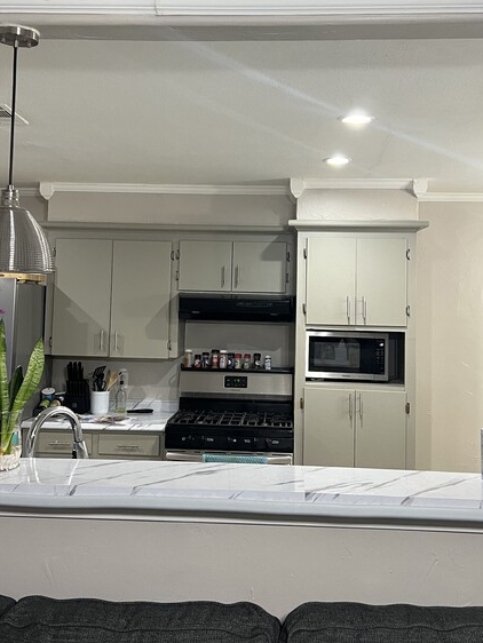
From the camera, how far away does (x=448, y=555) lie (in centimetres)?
194

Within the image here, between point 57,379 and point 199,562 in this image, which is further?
point 57,379

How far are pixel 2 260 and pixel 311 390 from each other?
303cm

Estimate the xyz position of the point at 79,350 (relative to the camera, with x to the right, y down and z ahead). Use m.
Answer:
(-1.20, 0.21, 5.28)

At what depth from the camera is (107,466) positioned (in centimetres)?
221

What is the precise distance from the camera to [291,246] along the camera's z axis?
17.4ft

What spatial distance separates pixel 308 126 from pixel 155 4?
5.44 ft

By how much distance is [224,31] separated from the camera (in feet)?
6.71

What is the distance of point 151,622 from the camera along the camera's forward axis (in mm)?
1484

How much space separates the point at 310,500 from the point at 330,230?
323 cm

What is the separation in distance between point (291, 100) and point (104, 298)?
8.58 ft

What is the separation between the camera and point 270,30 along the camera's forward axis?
6.67 feet

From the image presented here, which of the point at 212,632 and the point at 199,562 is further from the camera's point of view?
the point at 199,562

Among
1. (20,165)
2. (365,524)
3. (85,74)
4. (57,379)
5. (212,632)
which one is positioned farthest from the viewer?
(57,379)

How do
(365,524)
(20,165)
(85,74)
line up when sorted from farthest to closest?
(20,165), (85,74), (365,524)

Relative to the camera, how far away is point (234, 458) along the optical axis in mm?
4769

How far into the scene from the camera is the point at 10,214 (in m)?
2.24

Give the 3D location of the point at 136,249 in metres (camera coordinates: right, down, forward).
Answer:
(-0.78, -0.53, 5.25)

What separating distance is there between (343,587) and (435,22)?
5.17ft

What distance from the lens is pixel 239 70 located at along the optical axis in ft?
8.98

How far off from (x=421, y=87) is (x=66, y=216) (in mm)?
3246

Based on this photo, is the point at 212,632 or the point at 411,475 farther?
the point at 411,475

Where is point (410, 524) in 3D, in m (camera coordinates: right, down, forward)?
(0.45, 0.53, 1.93)
